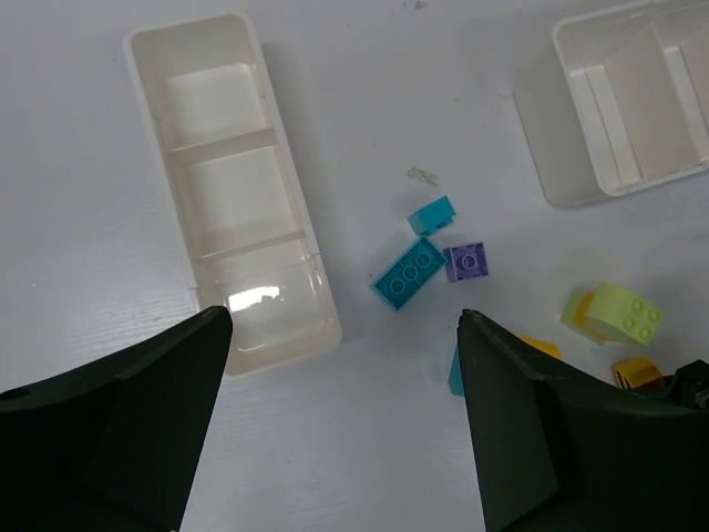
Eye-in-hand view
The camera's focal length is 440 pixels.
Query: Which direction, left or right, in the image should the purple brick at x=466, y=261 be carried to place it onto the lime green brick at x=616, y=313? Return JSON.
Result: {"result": "right"}
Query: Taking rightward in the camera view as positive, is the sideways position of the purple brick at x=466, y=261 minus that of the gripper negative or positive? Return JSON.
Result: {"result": "positive"}
